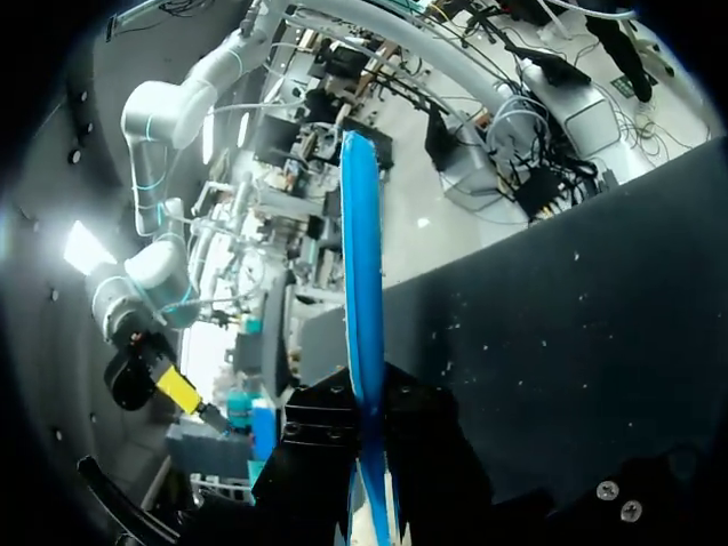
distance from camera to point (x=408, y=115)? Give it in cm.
Approximately 195.1cm.
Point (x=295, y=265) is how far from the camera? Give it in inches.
About 131.6in from the camera.
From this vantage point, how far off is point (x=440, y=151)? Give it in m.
0.837m from the camera.
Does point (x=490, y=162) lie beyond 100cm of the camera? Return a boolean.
false
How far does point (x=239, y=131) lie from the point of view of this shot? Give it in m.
Around 4.330m.
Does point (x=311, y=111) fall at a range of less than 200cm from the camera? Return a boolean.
false
